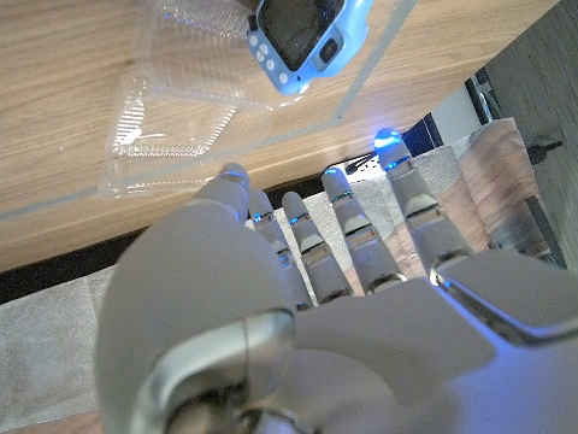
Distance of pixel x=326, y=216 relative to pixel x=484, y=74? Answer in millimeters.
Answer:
1581 millimeters.
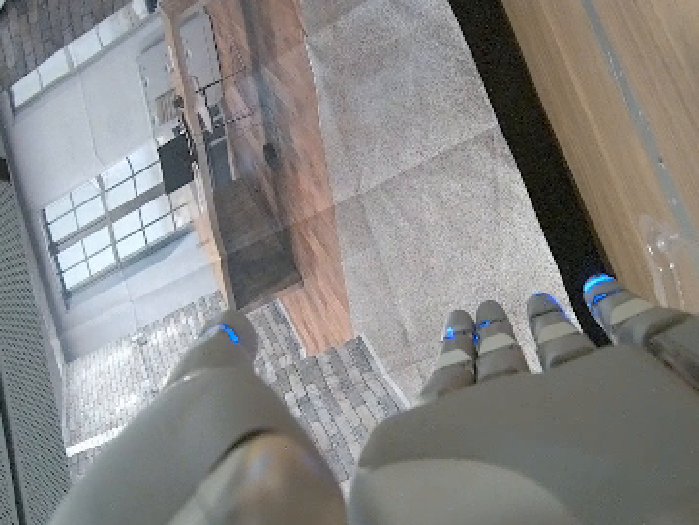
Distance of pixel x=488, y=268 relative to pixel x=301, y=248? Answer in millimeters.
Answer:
253 millimeters.
